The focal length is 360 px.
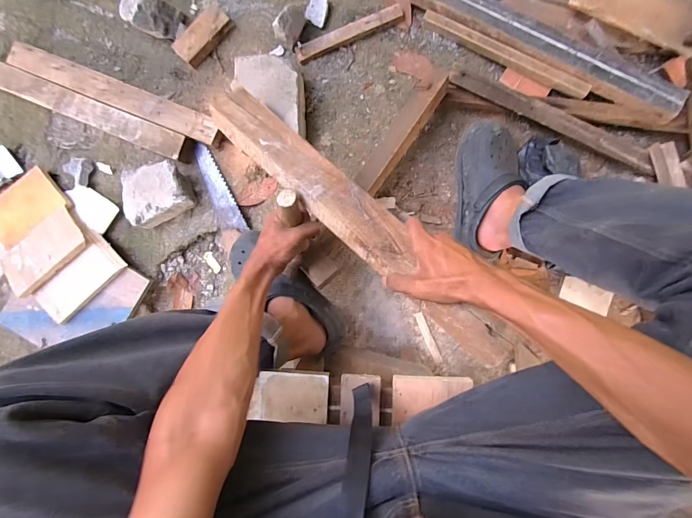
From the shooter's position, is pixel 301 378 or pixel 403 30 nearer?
pixel 301 378

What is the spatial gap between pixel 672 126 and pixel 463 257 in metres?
0.63

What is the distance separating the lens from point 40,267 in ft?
2.50

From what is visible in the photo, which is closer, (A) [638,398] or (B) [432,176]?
(A) [638,398]

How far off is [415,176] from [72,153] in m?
0.79

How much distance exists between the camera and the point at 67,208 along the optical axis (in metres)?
0.79

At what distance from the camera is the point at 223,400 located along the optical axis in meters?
0.35

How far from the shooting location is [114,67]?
82.4cm

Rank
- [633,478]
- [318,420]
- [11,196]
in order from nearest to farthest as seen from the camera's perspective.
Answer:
1. [633,478]
2. [318,420]
3. [11,196]

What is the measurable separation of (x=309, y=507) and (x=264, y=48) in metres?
0.86

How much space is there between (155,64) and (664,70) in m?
1.07

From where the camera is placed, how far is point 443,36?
76.6cm

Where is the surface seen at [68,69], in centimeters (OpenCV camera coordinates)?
(-61.5, -42.0, 79.0)

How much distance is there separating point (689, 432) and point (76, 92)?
3.625 ft

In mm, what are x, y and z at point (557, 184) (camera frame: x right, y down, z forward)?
(324, -114, 550)

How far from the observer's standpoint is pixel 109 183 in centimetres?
81.9

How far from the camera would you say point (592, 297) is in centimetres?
72.5

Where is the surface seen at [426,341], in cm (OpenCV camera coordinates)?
(17.3, 17.7, 76.7)

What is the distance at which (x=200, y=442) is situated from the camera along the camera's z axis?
321 mm

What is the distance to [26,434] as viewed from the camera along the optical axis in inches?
10.85

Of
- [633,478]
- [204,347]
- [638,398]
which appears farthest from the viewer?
[204,347]

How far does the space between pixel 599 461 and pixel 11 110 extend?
124.4 centimetres

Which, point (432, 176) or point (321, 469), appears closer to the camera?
point (321, 469)
